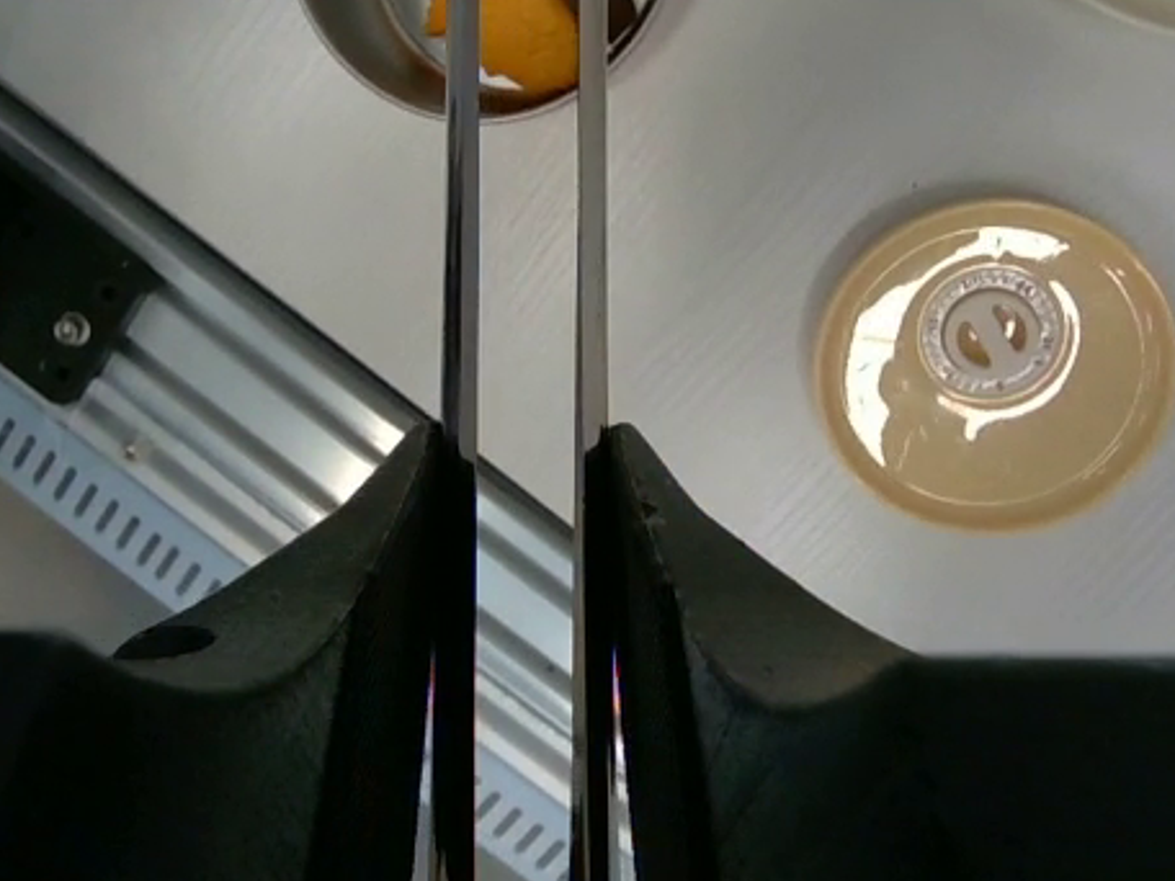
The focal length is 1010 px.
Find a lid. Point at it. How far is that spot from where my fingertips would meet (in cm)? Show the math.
Where the fingertips would meet: at (523, 437), depth ≈ 14.9 cm
Lid: at (998, 343), depth ≈ 33.2 cm
Ahead = object depth - fingertip depth = 33.2 - 14.9 = 18.3 cm
Right of the fingertips ≈ 15.2 cm
Down from the fingertips ≈ -0.6 cm
Total distance = √(ahead² + right² + down²) = √(18.3² + 15.2² + (-0.6)²) = 23.8 cm
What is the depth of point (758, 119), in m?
0.339
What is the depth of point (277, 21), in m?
0.361
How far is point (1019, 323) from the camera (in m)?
0.329
